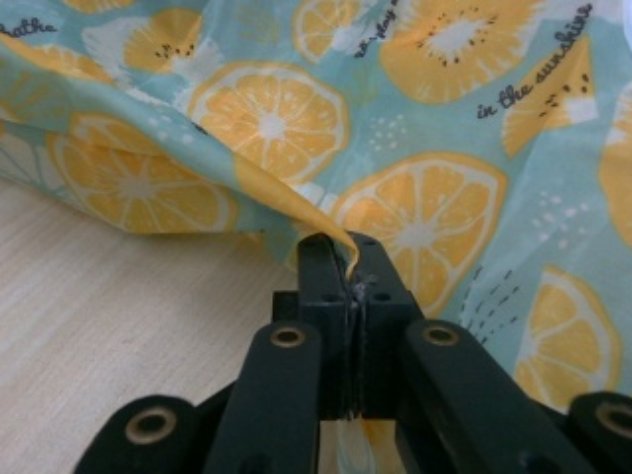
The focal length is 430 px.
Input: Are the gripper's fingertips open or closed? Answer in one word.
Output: Closed
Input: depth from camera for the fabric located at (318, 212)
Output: approximately 4.0 inches
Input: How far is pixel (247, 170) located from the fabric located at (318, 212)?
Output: approximately 0.8 inches
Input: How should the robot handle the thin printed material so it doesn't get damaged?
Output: Pull gently to avoid tearing it.
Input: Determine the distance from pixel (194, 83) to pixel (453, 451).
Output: approximately 6.4 inches
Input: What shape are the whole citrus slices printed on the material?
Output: The whole citrus slices are round.
